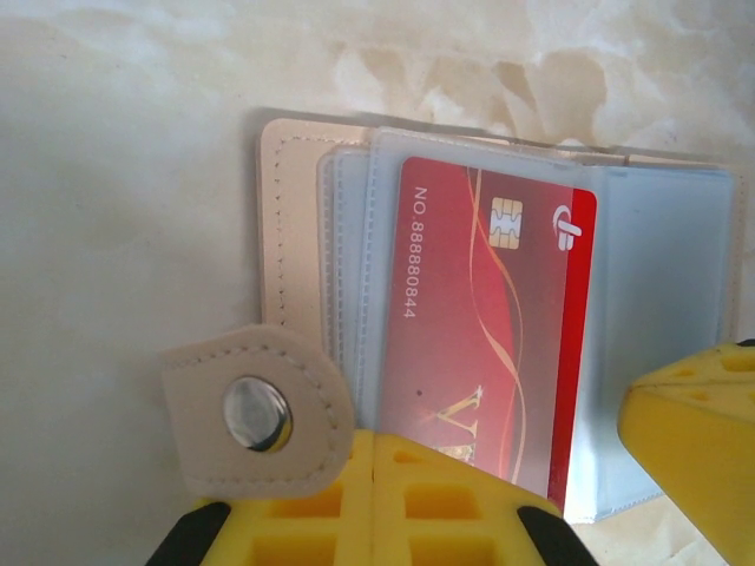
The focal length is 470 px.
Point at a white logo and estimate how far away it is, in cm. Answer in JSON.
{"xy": [564, 229], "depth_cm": 11.2}
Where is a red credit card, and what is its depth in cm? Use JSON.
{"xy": [493, 250], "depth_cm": 10.3}
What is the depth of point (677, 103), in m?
0.145
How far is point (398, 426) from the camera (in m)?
0.097
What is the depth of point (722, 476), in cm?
9.2
